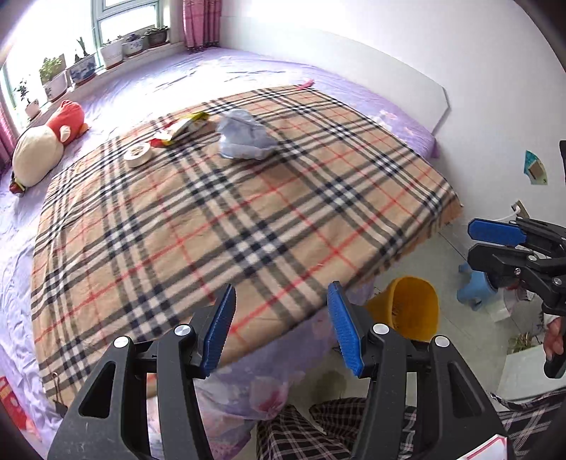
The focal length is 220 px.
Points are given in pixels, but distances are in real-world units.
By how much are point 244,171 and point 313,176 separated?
0.074 meters

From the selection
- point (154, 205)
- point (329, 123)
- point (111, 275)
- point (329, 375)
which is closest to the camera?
point (111, 275)

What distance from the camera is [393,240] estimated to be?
0.610ft

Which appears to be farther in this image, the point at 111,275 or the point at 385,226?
the point at 385,226

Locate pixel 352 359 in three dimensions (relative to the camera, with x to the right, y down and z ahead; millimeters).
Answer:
(27, 49, 71)

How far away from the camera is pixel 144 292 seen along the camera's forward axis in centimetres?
14.3

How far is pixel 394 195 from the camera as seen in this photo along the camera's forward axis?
0.726ft

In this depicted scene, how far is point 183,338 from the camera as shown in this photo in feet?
0.227

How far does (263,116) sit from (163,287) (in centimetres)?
27.4

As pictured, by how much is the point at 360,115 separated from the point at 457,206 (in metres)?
0.228

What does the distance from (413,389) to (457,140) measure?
4.272ft

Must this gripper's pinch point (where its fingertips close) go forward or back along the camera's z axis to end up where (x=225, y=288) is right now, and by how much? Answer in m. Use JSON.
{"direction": "back", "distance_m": 0.021}

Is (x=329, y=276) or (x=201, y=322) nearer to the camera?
(x=201, y=322)

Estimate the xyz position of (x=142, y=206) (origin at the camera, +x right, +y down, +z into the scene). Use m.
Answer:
(-0.143, -0.027, 0.189)

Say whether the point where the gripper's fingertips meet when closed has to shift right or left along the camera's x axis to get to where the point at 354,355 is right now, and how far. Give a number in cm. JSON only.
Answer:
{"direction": "right", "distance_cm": 2.8}

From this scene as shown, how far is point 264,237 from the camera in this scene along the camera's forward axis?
18.0 centimetres

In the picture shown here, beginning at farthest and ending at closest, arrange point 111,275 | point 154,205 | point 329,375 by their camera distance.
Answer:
point 329,375
point 154,205
point 111,275

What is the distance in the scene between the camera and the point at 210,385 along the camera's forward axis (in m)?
0.306

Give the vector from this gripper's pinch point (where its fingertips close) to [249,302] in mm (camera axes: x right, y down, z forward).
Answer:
(-23, 15, 18)

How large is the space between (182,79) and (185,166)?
119.8 centimetres

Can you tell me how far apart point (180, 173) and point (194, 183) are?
2.9 centimetres

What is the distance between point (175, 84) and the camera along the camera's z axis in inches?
35.82

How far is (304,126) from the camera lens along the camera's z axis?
0.944ft

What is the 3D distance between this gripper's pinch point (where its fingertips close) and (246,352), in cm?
5.3

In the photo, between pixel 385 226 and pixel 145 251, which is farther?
pixel 385 226

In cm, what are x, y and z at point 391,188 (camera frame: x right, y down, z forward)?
(12.9, -5.2, 22.8)

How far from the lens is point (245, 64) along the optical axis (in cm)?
110.1
